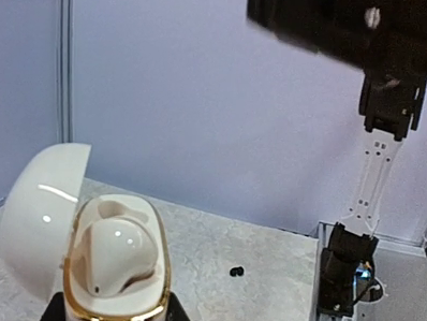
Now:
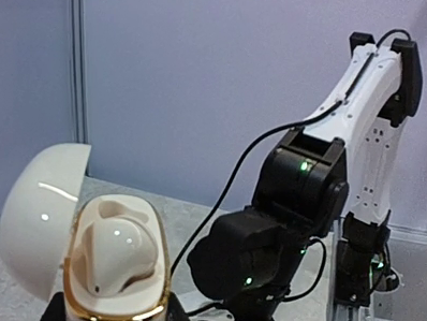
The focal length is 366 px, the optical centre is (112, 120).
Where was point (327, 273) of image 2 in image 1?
[311, 281]
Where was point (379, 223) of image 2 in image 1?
[370, 235]
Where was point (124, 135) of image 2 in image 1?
[110, 133]
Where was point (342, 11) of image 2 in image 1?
hidden
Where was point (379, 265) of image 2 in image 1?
[363, 275]
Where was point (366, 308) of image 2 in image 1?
[349, 318]
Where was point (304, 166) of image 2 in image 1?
moved
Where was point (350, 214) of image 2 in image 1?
[340, 225]
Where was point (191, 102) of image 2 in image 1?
[179, 102]
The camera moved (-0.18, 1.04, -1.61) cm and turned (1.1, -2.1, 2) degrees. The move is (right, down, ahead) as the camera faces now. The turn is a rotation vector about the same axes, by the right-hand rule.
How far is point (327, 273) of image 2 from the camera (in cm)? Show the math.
Same point in image 1: (311, 281)
Lens distortion: too large to triangulate
Estimated depth ≈ 57.4 cm
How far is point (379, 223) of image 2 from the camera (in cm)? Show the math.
Same point in image 1: (370, 235)
Lens distortion: too large to triangulate
Estimated depth ≈ 46.8 cm
